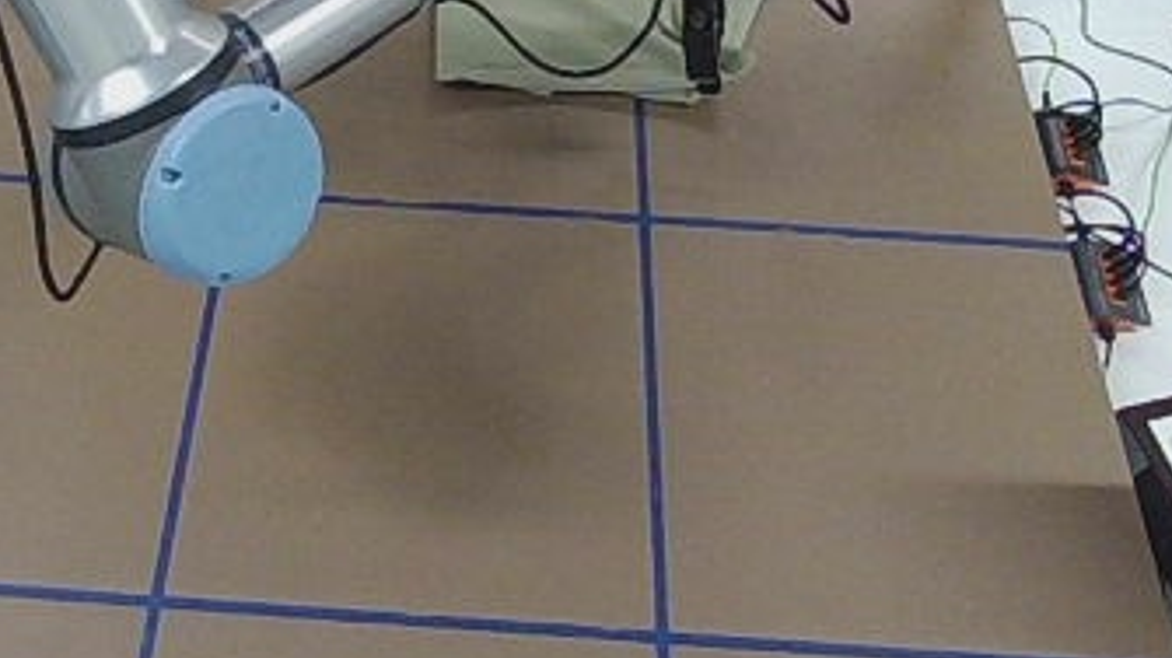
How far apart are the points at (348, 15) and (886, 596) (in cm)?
62.1
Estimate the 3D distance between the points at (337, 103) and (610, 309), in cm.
35.2
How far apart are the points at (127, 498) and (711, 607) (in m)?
0.479
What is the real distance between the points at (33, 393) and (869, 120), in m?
0.853
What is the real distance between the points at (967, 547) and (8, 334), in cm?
83.5
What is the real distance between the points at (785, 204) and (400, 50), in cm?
42.1
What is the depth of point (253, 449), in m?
1.094
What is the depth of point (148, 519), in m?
1.059
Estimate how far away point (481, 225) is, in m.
1.227
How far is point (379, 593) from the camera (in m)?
1.024
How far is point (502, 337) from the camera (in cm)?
115.4
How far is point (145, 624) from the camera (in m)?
1.008
